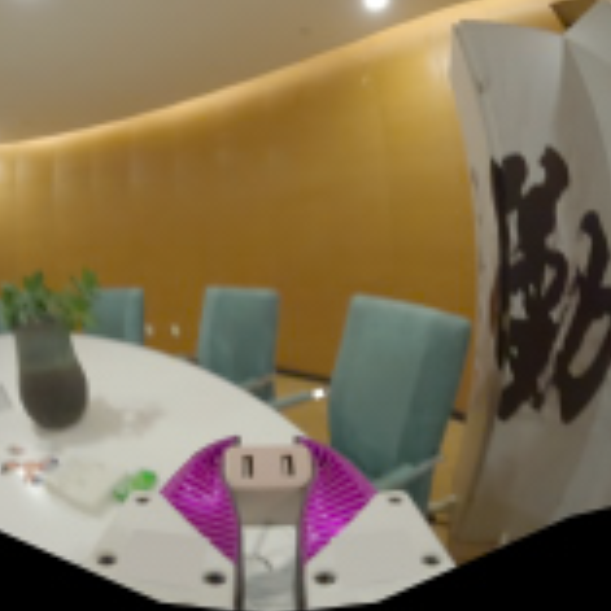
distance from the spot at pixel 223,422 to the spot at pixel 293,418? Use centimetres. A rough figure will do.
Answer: 163 centimetres
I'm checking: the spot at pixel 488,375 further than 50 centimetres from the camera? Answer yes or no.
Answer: yes
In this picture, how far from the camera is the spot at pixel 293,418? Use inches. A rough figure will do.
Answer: 91 inches
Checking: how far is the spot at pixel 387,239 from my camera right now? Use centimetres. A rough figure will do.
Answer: 231 centimetres
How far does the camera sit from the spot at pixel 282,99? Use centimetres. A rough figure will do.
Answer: 252 centimetres
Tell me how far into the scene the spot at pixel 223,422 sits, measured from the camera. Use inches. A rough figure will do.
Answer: 30 inches
